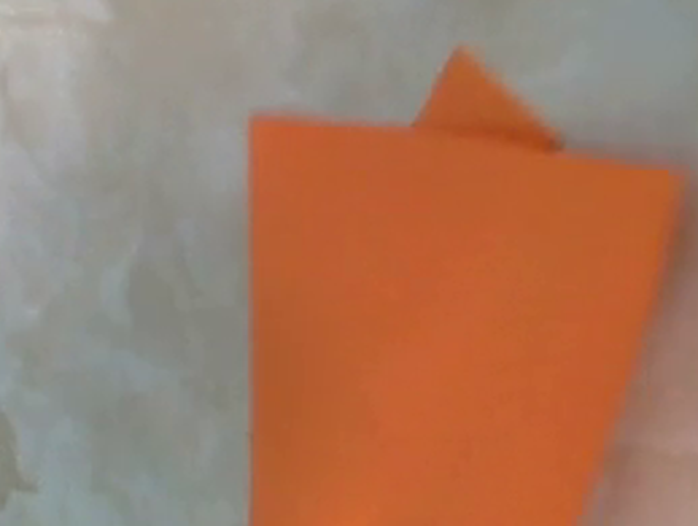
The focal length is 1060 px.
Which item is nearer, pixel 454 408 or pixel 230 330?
pixel 454 408

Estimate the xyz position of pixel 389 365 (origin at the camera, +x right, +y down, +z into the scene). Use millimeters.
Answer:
(7, 17, 175)

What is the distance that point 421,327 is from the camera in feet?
0.554

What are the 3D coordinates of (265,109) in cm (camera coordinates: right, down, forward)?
(-1.5, -2.9, 19.6)

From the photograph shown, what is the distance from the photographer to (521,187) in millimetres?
153

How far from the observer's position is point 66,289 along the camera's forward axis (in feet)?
0.857

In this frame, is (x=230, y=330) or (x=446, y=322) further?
(x=230, y=330)

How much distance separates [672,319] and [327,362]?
0.210ft

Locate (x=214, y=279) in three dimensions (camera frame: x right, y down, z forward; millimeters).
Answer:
(-27, 3, 217)

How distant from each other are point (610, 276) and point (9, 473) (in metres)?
0.214

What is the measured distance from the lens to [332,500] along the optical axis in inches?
7.49

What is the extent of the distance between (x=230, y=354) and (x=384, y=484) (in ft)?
0.167

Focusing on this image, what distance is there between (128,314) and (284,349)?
6.2cm

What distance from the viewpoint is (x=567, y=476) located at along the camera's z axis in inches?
6.18

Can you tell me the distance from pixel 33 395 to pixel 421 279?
0.154 metres

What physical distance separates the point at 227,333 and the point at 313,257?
39 millimetres

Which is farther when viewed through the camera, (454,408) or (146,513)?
(146,513)

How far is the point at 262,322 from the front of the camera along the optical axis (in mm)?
197

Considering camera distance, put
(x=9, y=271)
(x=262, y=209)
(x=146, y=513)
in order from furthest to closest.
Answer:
(x=9, y=271) > (x=146, y=513) > (x=262, y=209)

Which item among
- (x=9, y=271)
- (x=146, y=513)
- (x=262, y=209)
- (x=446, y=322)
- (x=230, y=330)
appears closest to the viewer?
(x=446, y=322)

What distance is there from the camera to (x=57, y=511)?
284mm

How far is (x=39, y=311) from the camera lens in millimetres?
274

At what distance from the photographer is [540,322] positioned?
0.154 metres
